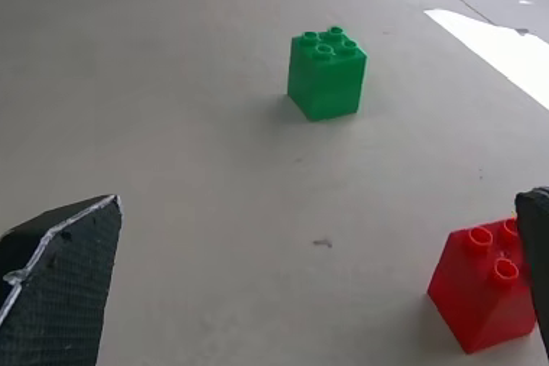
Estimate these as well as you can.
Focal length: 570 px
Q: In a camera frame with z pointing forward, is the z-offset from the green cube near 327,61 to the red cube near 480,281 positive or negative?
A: Negative.
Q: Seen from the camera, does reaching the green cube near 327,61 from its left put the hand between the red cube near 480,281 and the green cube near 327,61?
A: No.
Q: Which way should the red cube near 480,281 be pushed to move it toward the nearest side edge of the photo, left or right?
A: Right.
